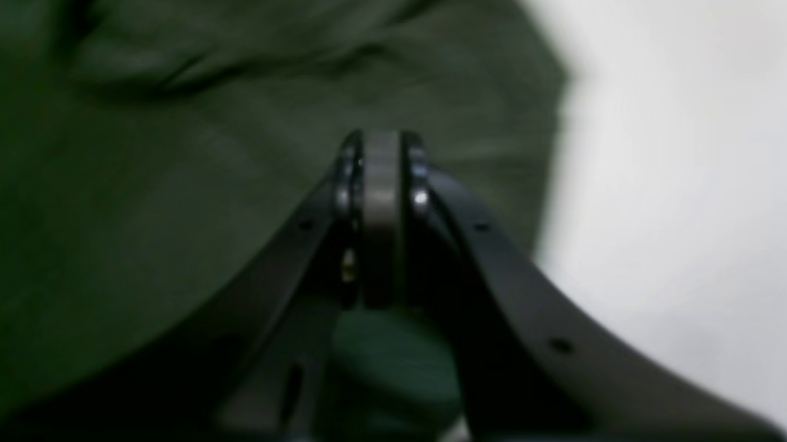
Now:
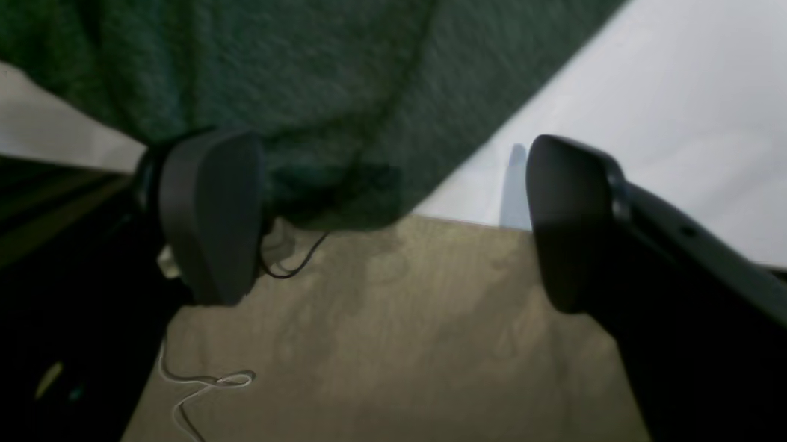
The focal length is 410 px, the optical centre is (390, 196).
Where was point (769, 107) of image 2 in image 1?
out of view
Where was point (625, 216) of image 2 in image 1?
on the gripper
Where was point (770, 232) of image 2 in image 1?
out of view
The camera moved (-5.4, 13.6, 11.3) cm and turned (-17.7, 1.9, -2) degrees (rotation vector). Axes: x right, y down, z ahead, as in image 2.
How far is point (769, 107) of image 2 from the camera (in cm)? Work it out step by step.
Match in image 1: out of view, so can't triangulate
Depth by eye ≈ 12.8 cm
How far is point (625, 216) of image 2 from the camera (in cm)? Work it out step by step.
Match in image 1: it moves with the camera, so can't triangulate
Depth by eye ≈ 6.7 cm
